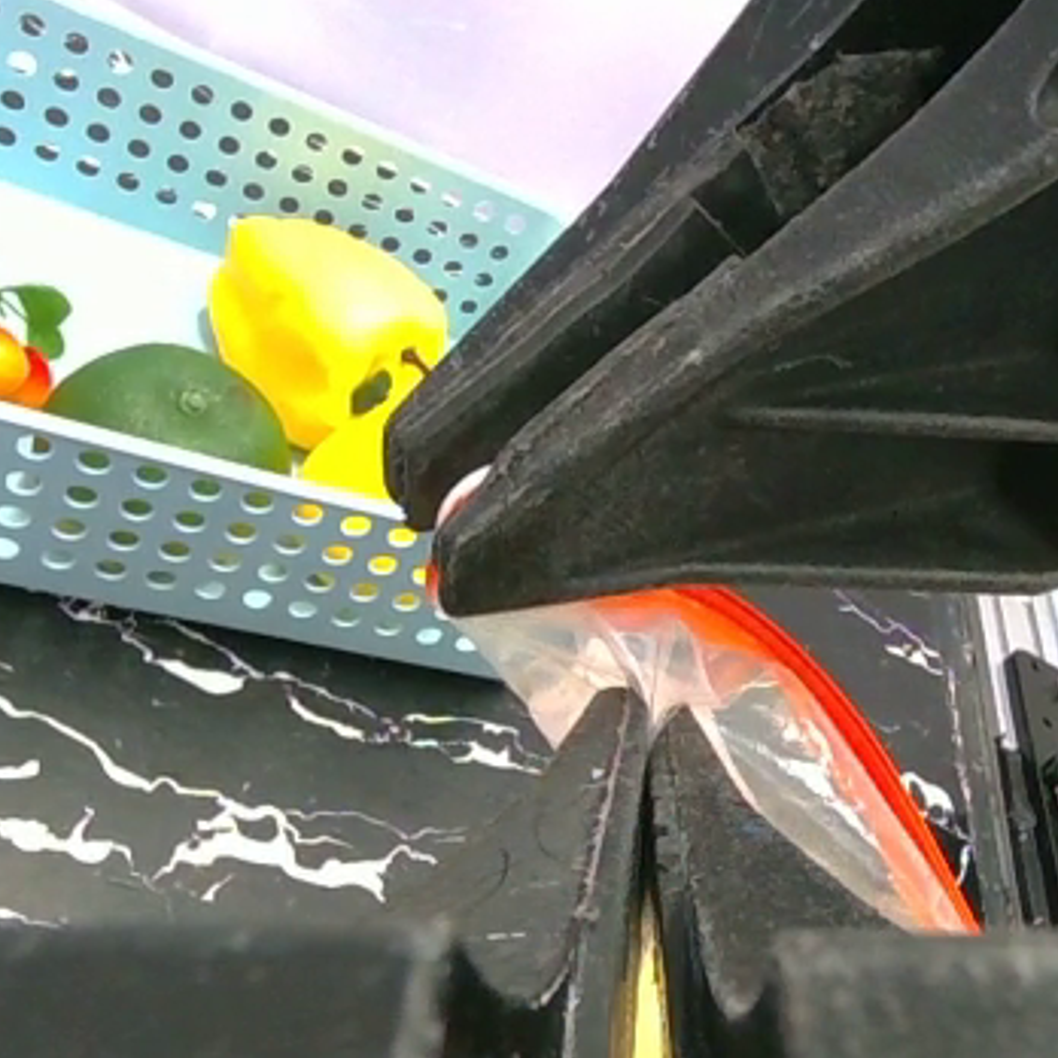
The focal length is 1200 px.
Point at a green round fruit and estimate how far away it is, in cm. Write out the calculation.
Position in the image: (177, 396)
Opposite edges: (81, 369), (277, 424)
Apparent span = sqrt((277 - 81)**2 + (424 - 369)**2) = 204 px
True span ~ 5.9 cm
Distance from the camera = focal length * true span / apparent span = 1200 * 5.9 / 204 = 34.7 cm
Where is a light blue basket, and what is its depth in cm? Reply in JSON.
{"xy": [89, 144], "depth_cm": 45.1}
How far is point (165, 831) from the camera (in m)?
0.341
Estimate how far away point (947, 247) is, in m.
0.120
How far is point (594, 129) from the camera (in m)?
0.659
